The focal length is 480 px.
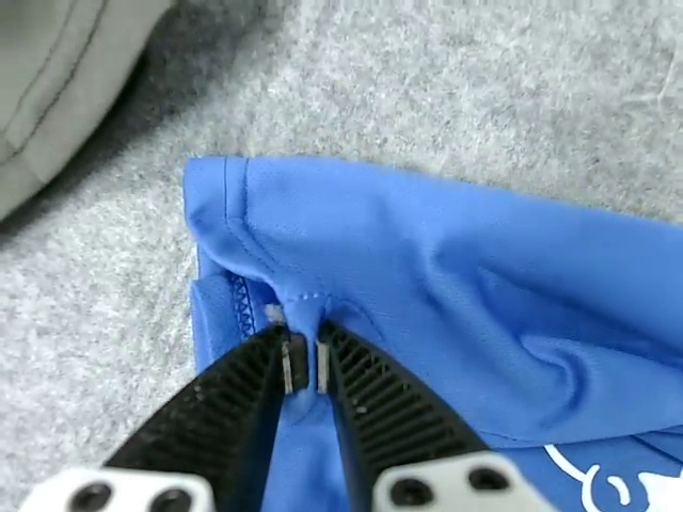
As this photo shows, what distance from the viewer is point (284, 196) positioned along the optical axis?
0.149 m

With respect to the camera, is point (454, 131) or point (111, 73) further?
point (454, 131)

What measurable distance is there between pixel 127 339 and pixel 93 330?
1.2 cm

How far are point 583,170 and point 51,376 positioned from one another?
0.635 ft

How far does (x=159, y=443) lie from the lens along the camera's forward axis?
0.084 metres

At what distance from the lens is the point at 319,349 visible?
123mm

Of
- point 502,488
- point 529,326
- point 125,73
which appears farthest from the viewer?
point 529,326

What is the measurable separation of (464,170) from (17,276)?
0.155 meters

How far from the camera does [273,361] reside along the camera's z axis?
0.113 metres

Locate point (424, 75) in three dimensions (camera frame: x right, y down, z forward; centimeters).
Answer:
(3.1, -5.8, 16.0)

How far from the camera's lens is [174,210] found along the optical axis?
0.533 ft

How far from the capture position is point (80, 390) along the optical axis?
0.548 feet

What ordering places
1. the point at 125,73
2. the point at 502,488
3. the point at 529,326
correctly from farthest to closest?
the point at 529,326 → the point at 125,73 → the point at 502,488

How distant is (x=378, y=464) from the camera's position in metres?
0.081

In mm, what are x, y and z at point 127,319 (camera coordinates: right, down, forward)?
(-68, 24, 165)

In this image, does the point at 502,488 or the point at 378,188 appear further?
the point at 378,188

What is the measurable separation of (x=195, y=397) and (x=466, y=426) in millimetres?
52

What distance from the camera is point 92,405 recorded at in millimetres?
168

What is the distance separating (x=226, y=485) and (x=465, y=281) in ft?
0.322

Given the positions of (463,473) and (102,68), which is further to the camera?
(102,68)

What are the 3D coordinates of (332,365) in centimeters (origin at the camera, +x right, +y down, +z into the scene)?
(0.1, 2.7, 11.4)

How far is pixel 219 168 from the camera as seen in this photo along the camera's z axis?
150mm

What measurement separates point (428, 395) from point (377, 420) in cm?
1.2
